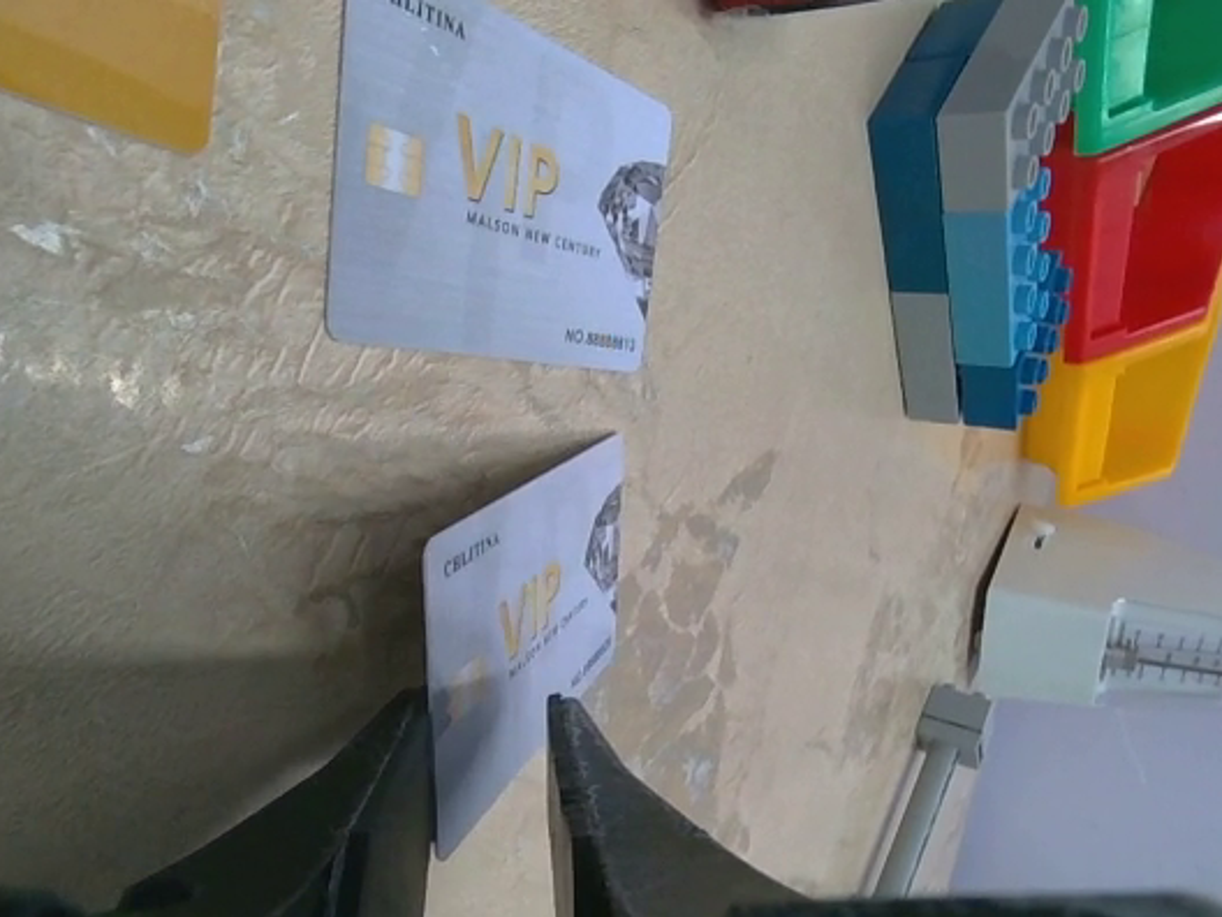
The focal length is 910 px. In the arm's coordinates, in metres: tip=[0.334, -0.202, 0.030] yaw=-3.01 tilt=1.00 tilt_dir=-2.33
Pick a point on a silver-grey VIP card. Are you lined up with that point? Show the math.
Silver-grey VIP card: at (501, 167)
Going straight down, the gripper lands at: (456, 700)
Offset right in the image ≈ 0.022 m
Offset up in the image ≈ 0.087 m
Image right, in the arm's axes = (cos(yaw), sin(yaw)) = (cos(-3.01), sin(-3.01)) = (-0.991, -0.131)
Image up, in the arm's axes = (-sin(yaw), cos(yaw)) = (0.131, -0.991)
Move = offset right * image right + offset up * image up = 0.022 * (-0.991, -0.131) + 0.087 * (0.131, -0.991) = (-0.010, -0.089) m
Target = tip + move = (0.334, -0.202) + (-0.010, -0.089) = (0.324, -0.291) m
Distance to move = sqrt((-0.010)^2 + (-0.089)^2) = 0.090 m
Lined up (within 0.02 m)? 0.090 >= 0.02, so no
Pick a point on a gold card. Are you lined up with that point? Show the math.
Gold card: at (119, 63)
Going straight down, the gripper lands at: (456, 700)
Offset right in the image ≈ -0.044 m
Offset up in the image ≈ 0.090 m
Image right, in the arm's axes = (cos(yaw), sin(yaw)) = (cos(-3.01), sin(-3.01)) = (-0.991, -0.131)
Image up, in the arm's axes = (-sin(yaw), cos(yaw)) = (0.131, -0.991)
Move = offset right * image right + offset up * image up = -0.044 * (-0.991, -0.131) + 0.090 * (0.131, -0.991) = (0.055, -0.083) m
Target = tip + move = (0.334, -0.202) + (0.055, -0.083) = (0.389, -0.285) m
Distance to move = sqrt(0.055^2 + (-0.083)^2) = 0.100 m
Lined up (within 0.02 m)? 0.100 >= 0.02, so no
